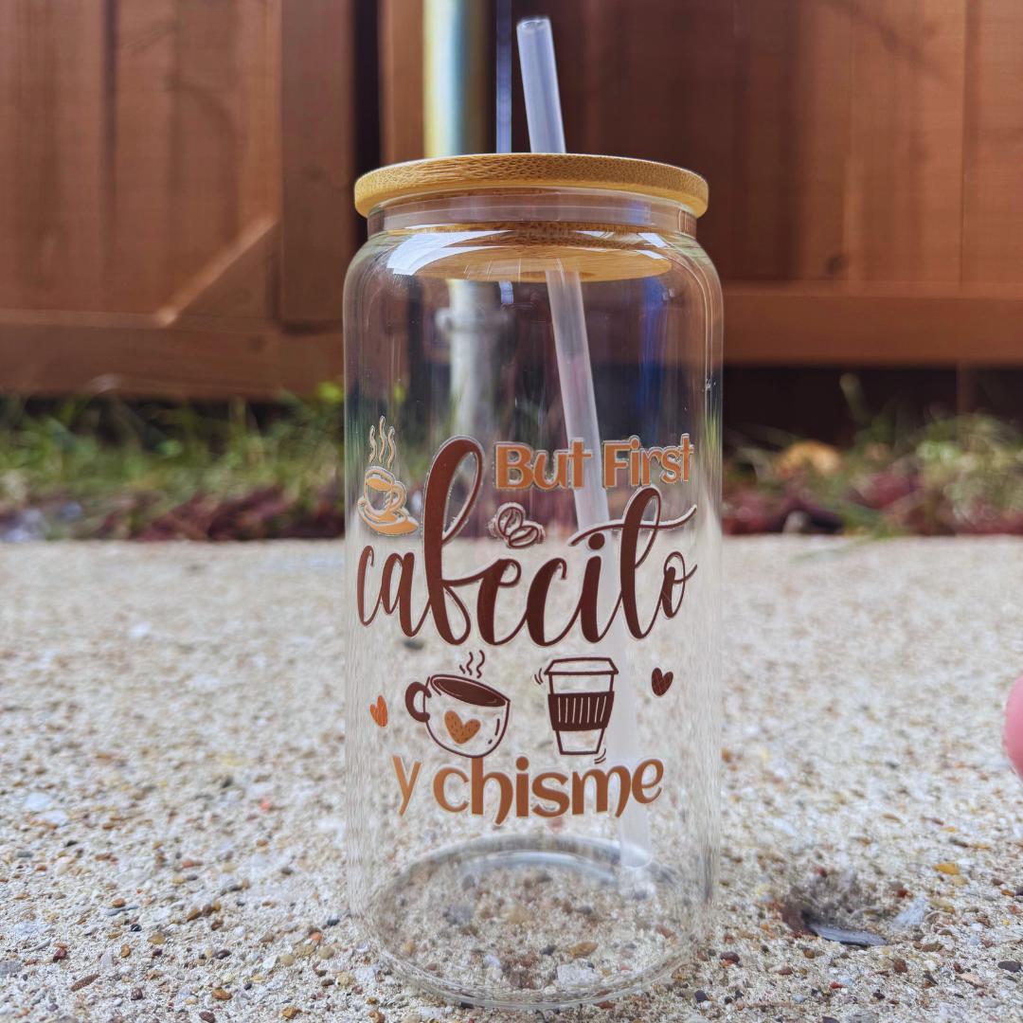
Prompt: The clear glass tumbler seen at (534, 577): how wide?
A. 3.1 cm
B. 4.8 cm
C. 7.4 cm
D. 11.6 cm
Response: C. 7.4 cm

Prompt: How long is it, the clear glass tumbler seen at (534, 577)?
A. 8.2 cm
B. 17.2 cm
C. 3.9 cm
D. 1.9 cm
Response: B. 17.2 cm

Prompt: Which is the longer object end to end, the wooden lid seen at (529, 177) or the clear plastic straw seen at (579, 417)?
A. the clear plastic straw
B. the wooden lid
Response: A. the clear plastic straw

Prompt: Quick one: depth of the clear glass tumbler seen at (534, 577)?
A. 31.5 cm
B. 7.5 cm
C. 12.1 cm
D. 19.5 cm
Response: A. 31.5 cm

